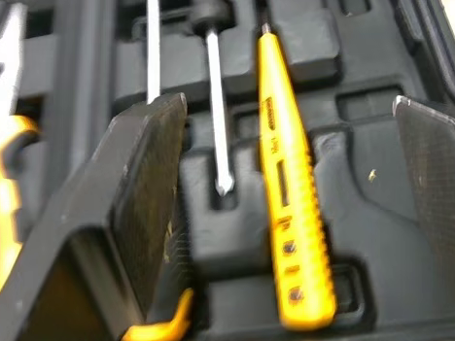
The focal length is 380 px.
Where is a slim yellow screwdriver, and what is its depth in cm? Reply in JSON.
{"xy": [304, 286], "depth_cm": 11.9}
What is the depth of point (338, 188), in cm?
13.4
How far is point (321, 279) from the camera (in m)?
0.120
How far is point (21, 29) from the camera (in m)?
0.177
